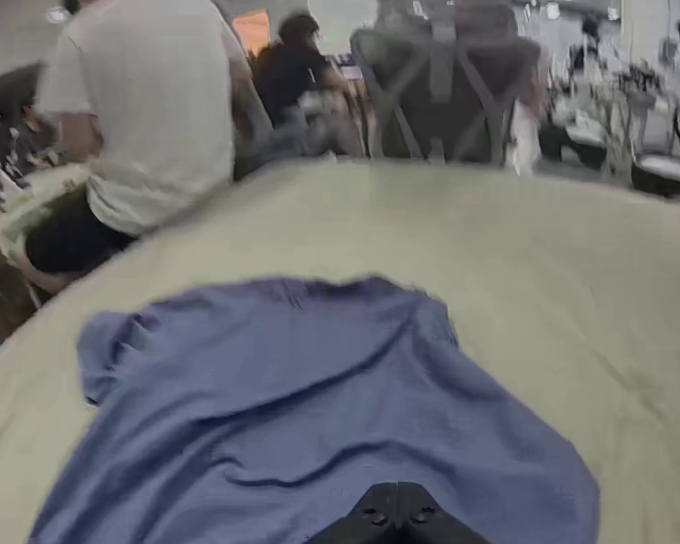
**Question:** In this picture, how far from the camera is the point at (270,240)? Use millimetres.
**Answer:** 657 mm or so.

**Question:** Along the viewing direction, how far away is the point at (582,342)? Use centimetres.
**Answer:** Roughly 33.9 cm.

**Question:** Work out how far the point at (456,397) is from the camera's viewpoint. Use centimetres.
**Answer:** Maybe 28.8 cm.

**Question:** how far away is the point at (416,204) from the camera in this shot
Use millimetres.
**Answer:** Its depth is about 742 mm.

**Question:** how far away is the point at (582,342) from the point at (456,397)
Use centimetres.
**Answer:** Around 17.6 cm.

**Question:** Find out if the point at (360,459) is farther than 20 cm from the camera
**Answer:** yes

